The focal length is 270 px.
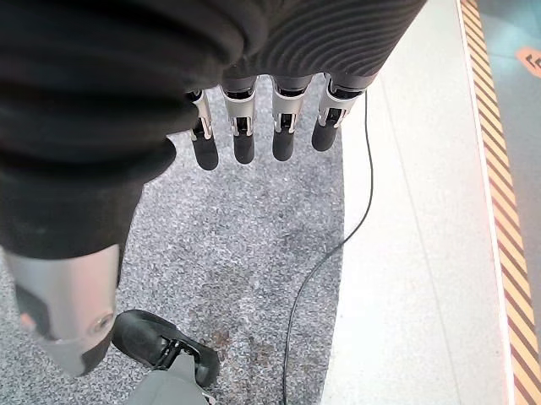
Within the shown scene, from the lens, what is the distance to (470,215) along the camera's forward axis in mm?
725

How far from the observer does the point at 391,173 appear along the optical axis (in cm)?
72.1

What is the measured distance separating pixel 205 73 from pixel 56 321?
0.067 metres

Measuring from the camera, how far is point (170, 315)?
0.491 metres

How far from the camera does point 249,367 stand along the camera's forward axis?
49.1cm

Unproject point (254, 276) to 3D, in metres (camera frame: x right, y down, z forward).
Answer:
(-0.009, 0.123, 0.546)

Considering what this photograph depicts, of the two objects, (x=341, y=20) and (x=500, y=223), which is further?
(x=500, y=223)

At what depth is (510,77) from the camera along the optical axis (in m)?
0.993

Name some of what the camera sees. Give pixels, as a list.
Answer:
- floor (406, 253)

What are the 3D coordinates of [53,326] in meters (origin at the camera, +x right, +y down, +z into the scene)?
(-0.047, 0.025, 0.061)

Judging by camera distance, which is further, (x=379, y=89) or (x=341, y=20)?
(x=379, y=89)

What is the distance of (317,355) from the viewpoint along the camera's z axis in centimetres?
52.0

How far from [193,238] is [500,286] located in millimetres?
750

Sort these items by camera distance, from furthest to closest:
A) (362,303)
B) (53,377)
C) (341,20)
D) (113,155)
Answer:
(362,303) → (53,377) → (341,20) → (113,155)

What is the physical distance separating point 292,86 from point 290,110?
0.074 feet

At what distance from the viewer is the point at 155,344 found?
436 mm

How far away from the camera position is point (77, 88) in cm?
4.0

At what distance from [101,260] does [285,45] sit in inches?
3.04
